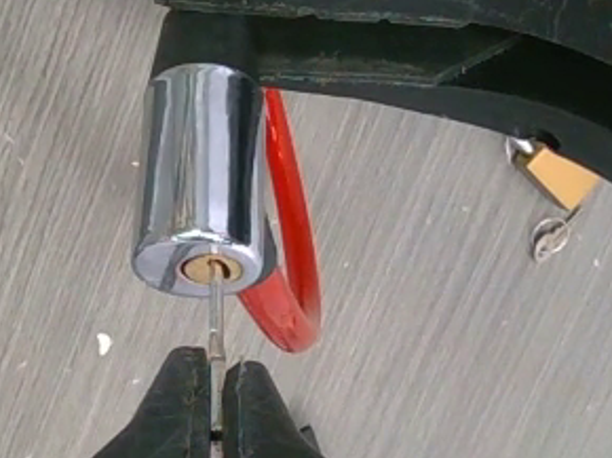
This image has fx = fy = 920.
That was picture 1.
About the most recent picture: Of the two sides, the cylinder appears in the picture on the left.
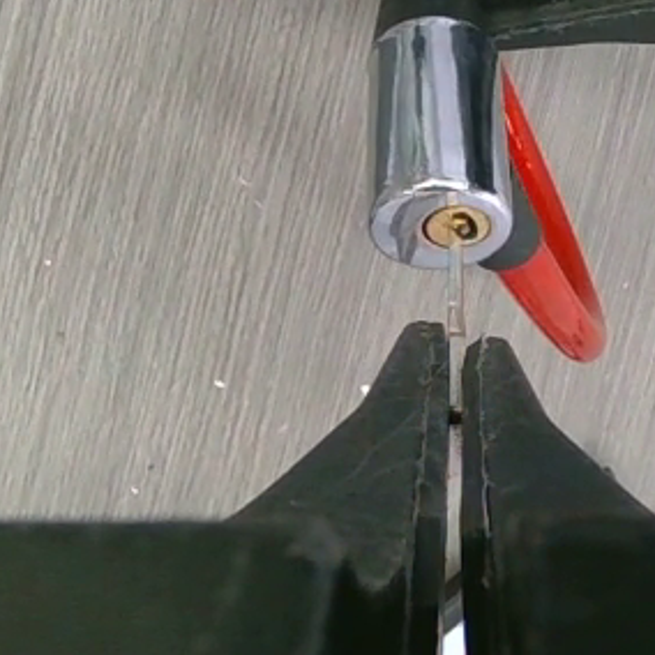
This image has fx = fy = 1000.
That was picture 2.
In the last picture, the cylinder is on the right.
